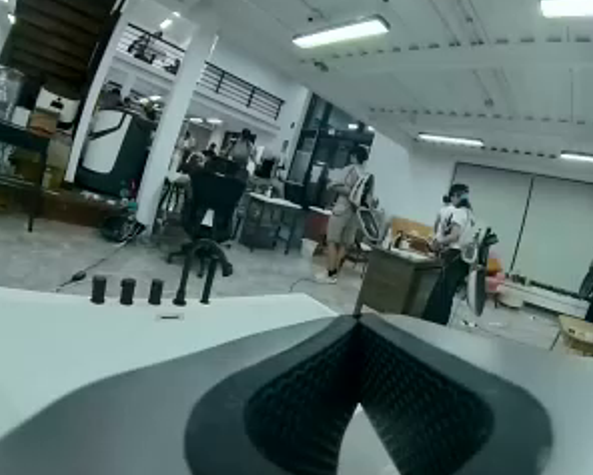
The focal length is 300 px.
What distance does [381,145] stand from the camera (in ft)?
17.74

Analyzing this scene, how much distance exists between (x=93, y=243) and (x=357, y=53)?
350.9cm

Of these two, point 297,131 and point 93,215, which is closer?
point 93,215

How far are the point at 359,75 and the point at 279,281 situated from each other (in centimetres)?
293.3

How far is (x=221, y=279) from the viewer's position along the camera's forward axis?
296.7 centimetres

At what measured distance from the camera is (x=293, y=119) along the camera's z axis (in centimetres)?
533.1

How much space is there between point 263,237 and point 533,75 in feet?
13.25

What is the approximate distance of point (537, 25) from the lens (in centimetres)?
150.9

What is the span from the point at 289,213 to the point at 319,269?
95.1 centimetres

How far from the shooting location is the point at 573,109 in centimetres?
243.4

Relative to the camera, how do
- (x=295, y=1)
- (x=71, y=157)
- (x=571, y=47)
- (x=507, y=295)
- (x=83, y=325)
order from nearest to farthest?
1. (x=83, y=325)
2. (x=571, y=47)
3. (x=295, y=1)
4. (x=71, y=157)
5. (x=507, y=295)

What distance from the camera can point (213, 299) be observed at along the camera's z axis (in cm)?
124.0

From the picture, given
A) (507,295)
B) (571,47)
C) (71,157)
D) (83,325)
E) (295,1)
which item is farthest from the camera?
(507,295)

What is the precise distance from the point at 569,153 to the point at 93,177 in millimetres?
6092

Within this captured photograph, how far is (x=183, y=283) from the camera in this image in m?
1.14

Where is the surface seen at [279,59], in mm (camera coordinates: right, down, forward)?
(-309, -2481, 3818)

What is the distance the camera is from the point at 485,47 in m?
2.08

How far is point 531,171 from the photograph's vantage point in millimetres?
3936

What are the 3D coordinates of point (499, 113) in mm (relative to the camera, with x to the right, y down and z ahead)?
(2810, -1645, 3370)

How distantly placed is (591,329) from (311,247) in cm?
382.7

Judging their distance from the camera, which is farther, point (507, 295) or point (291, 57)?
point (507, 295)

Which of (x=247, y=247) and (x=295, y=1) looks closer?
(x=295, y=1)

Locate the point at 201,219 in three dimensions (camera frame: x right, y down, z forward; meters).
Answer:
(-0.886, -0.151, 2.840)
